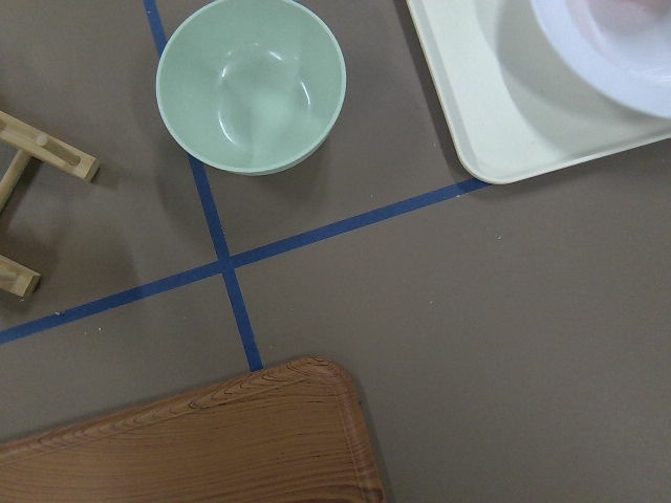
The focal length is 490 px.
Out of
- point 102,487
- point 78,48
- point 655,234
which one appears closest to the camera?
point 102,487

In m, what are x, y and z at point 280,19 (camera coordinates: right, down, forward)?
(-0.041, -0.176, 0.365)

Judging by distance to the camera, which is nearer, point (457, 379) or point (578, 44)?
point (457, 379)

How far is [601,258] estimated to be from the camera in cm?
37.5

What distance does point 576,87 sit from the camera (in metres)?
0.392

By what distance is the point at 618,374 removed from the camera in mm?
362

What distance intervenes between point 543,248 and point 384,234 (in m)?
0.124

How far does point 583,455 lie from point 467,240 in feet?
0.585

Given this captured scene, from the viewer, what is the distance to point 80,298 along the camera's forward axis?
381 mm

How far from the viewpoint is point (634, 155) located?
38.5cm

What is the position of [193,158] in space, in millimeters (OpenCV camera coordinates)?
(-115, -77, 394)

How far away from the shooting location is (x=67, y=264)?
385 mm

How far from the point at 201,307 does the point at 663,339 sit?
35.2 centimetres

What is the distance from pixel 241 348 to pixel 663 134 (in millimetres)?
368

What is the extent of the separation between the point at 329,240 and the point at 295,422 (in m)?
0.138

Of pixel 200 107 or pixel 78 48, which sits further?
pixel 78 48

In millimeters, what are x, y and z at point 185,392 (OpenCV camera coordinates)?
(-114, 105, 368)

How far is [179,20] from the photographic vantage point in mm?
412

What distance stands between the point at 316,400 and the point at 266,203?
0.156 meters

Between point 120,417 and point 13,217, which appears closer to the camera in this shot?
point 120,417

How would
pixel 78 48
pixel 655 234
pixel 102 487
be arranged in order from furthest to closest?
pixel 78 48 > pixel 655 234 > pixel 102 487

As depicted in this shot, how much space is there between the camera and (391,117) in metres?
0.394

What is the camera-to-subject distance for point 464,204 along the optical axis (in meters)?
0.383
